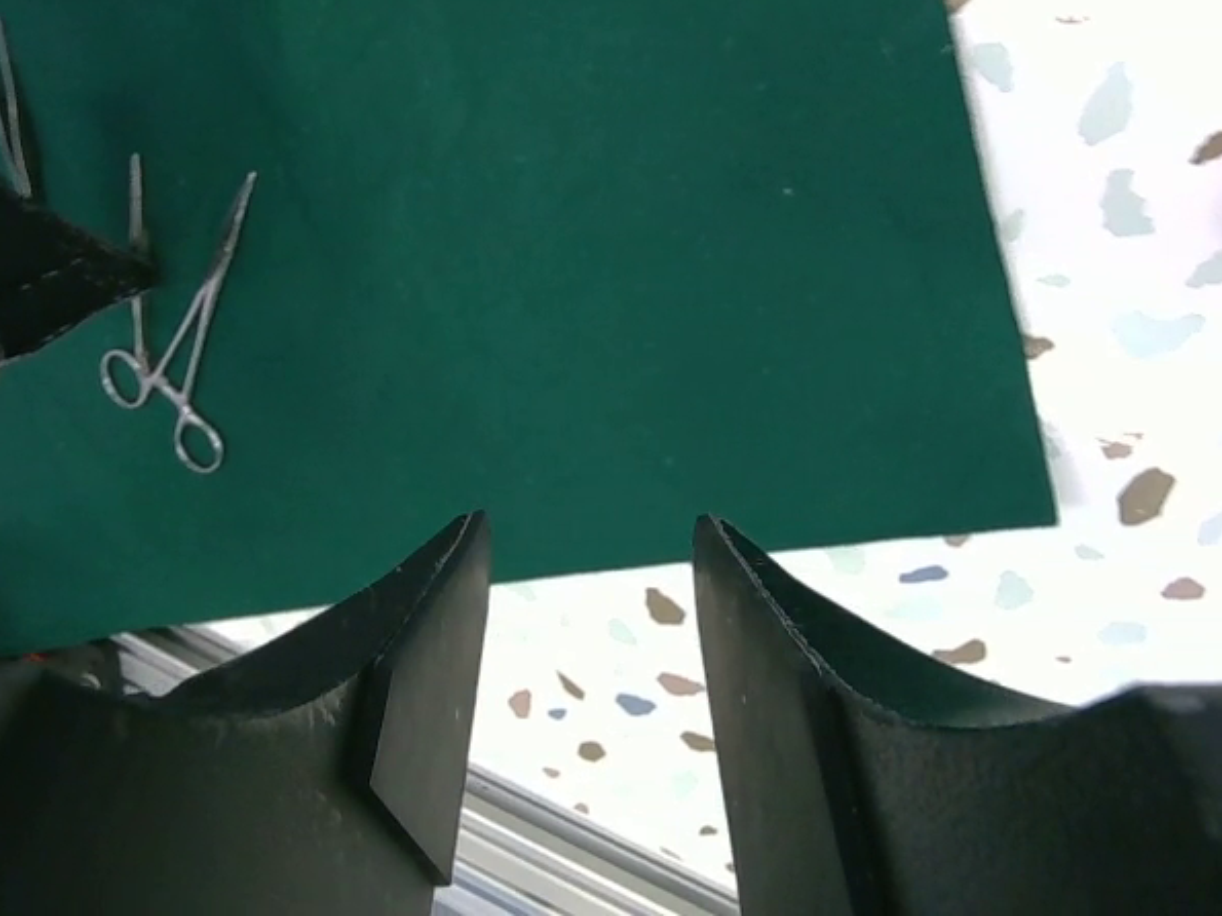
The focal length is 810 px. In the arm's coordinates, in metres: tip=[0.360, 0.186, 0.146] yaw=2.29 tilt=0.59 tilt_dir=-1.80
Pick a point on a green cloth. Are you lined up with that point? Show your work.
Green cloth: pixel (615, 257)
Where the gripper would land: (743, 341)
Offset right in the picture ≈ -0.044 m
Offset up in the picture ≈ 0.024 m
Picture right, in the arm's axes = (cos(yaw), sin(yaw)) = (cos(2.29), sin(2.29)) = (-0.659, 0.752)
Picture up, in the arm's axes = (-sin(yaw), cos(yaw)) = (-0.752, -0.659)
Move = offset right × picture right + offset up × picture up = -0.044 × (-0.659, 0.752) + 0.024 × (-0.752, -0.659) = (0.011, -0.049) m
New position = tip + move = (0.360, 0.186) + (0.011, -0.049) = (0.371, 0.137) m
Length of the move = √(0.011² + (-0.049)²) = 0.050 m
Lined up (within 0.02 m)? 0.050 ≥ 0.02, so no
